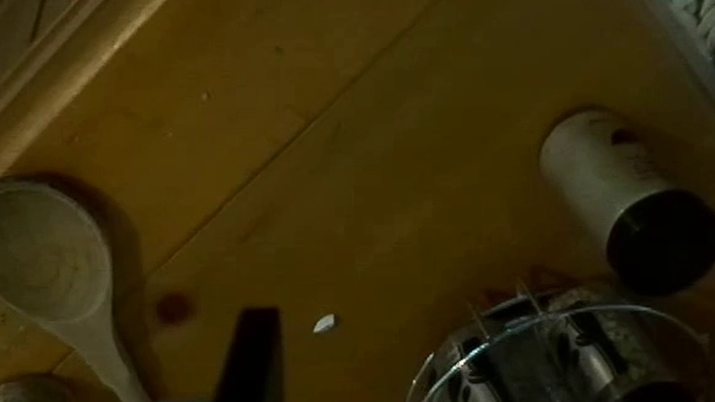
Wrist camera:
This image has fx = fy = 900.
> Please compare the pale jar seen at <598, 169> and the spot at <447, 323> and say which is nearer to the camera.
pale jar seen at <598, 169>
> Please report the distance between the lens and the spot at <514, 263>. Give it in metres. Digits only.
0.467
> Can you tell how far the spot at <215, 161> is from the camera? Give it in metres. Digits only.
0.394
> how far away is the spot at <321, 126> from the camera in this shot
Give it in metres. Digits only.
0.397
> At what distance from the camera does the spot at <296, 170> appear? Give it in metres. Digits only.
0.406
> What's the 3D distance the spot at <296, 170> to the pale jar seen at <598, 169>? Give it in metres. Digits only.
0.132
> Say the depth of the spot at <492, 148>. Give it in metres. Digits only.
0.424
> Please determine how far apart the spot at <215, 161> and the spot at <579, 95> are. Give it in metres. Digits only.
0.169
